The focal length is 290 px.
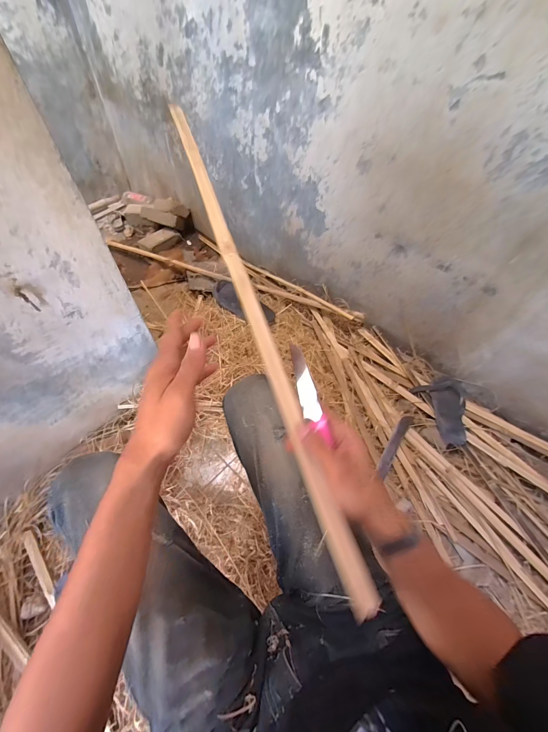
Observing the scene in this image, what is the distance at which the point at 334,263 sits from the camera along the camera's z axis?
3.690 ft

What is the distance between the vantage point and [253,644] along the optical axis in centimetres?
41.8

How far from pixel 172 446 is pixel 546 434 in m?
1.18

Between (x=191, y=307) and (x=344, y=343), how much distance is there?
0.65 meters

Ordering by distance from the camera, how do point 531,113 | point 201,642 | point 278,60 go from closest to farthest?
point 201,642
point 531,113
point 278,60

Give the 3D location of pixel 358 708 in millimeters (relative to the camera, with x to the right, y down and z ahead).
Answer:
(91, 370, 310)

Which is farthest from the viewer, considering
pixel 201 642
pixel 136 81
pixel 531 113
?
pixel 136 81

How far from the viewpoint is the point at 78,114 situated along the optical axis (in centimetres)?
146.0

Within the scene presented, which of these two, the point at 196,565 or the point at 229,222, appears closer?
the point at 196,565

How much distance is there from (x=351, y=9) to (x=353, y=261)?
607 mm

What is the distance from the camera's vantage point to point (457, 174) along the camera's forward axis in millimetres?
710

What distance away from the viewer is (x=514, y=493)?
2.807 ft

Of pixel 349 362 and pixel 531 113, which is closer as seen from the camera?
pixel 531 113

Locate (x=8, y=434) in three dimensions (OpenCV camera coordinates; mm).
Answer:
(-652, 167, 705)

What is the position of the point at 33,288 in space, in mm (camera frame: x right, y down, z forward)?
(-475, -154, 565)

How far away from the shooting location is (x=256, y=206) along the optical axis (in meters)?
1.23

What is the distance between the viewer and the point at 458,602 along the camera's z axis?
30.3 cm

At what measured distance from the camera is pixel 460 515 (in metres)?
0.82

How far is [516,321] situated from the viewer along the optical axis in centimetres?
80.1

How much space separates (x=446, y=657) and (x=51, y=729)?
375mm

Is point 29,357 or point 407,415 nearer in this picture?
point 29,357

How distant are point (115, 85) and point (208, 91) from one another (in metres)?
0.70

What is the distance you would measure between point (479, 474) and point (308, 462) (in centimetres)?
81.9
